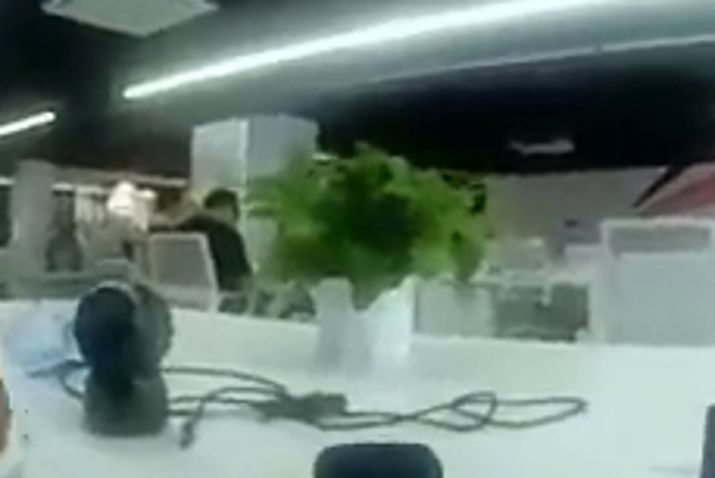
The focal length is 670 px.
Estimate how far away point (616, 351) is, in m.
1.06
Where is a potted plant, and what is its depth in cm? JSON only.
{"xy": [373, 223], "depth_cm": 85.7}
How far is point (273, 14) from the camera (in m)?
4.12
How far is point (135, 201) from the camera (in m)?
4.75
